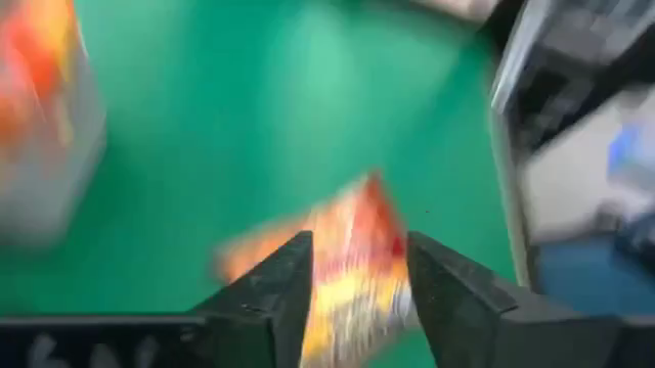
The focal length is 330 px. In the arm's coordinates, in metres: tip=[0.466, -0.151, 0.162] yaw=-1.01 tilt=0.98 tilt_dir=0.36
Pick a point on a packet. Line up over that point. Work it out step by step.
Packet: pixel (353, 266)
Where the gripper would land: (283, 334)
Offset right in the image: about 0.040 m
Offset up in the image: about 0.039 m
Image right, in the arm's axes = (cos(yaw), sin(yaw)) = (cos(-1.01), sin(-1.01)) = (0.532, -0.847)
Image up, in the arm's axes = (-sin(yaw), cos(yaw)) = (0.847, 0.532)
Move = offset right * image right + offset up * image up = 0.040 * (0.532, -0.847) + 0.039 * (0.847, 0.532) = (0.054, -0.013) m
Goal = tip + move = (0.466, -0.151) + (0.054, -0.013) = (0.520, -0.164) m
Distance to move = sqrt(0.054^2 + (-0.013)^2) = 0.056 m
Lined up to begin with (within 0.02 m)? 0.056 >= 0.02, so no
